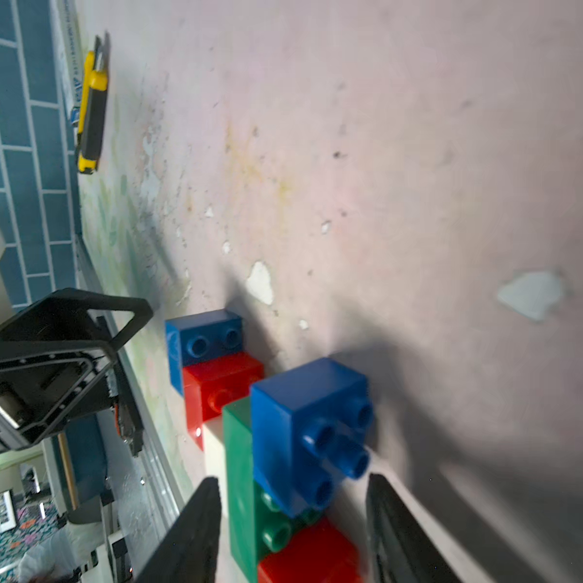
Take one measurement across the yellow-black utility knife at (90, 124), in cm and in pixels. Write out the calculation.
Actual span ≈ 13.7 cm
Opposite edges: (85, 174), (100, 36)
Apparent span = sqrt((100 - 85)^2 + (174 - 36)^2) = 139 px
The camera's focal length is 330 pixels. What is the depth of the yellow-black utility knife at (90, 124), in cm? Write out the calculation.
Distance = focal length * actual span / apparent span = 330 * 13.7 / 139 = 32.5 cm
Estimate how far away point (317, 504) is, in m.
0.092
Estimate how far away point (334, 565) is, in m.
0.113
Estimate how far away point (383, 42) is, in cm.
8.5
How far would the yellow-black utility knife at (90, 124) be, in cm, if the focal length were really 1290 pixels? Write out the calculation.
Distance = focal length * actual span / apparent span = 1290 * 13.7 / 139 = 127.1 cm
